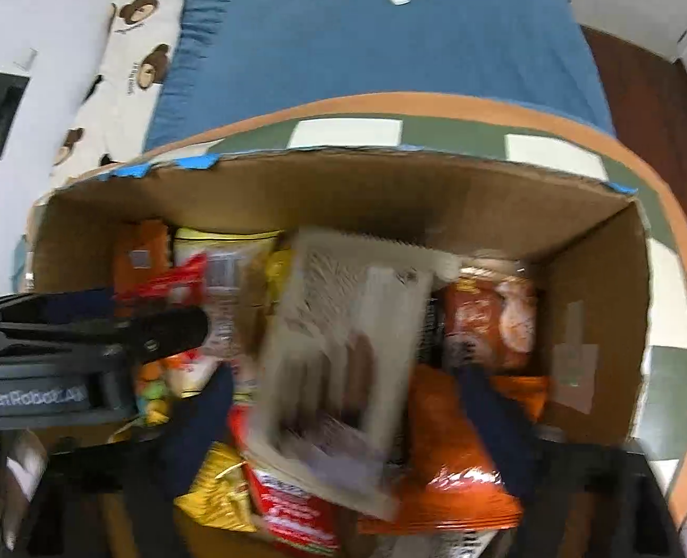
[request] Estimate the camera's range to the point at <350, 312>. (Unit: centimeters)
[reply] Around 15.4 centimeters
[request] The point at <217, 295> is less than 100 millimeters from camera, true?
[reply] No
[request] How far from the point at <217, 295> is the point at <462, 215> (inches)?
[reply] Around 5.9 inches
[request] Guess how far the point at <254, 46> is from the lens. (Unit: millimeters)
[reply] Around 708 millimeters
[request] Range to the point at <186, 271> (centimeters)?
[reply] Around 19.7 centimeters
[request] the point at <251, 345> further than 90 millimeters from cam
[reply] Yes
